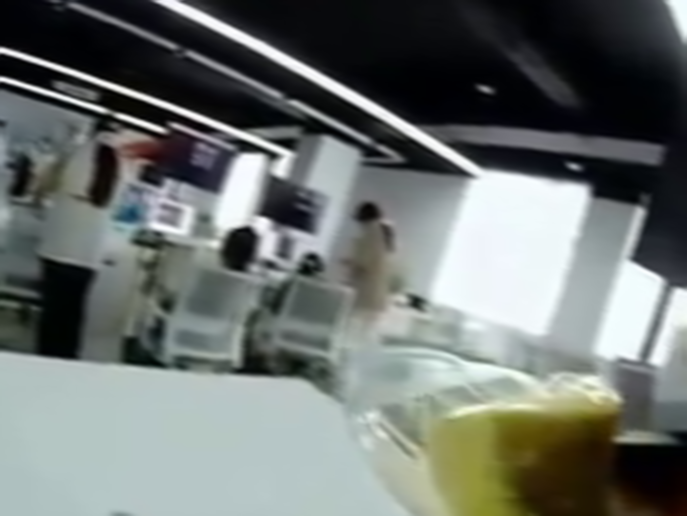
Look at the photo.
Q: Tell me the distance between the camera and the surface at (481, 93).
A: 4.14m
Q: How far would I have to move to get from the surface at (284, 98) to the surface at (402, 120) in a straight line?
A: 1.62m
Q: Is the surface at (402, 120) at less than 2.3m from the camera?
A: no
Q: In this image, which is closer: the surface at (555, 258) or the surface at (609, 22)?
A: the surface at (609, 22)
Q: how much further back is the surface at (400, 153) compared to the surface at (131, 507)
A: 5.58m
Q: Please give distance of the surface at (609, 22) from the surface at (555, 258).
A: 2.70m
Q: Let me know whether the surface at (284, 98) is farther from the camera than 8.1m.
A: no
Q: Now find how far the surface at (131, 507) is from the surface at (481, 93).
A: 4.24m
